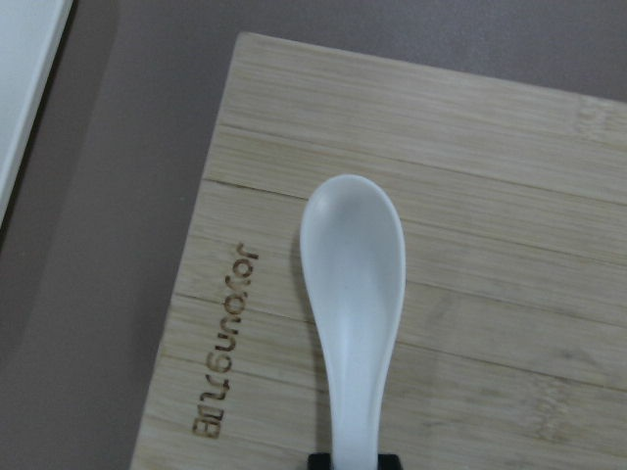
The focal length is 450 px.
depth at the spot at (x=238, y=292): 17 centimetres.
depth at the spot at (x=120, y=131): 19 centimetres.
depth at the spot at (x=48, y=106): 19 centimetres.
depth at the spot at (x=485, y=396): 16 centimetres.
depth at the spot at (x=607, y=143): 17 centimetres.
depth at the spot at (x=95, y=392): 18 centimetres.
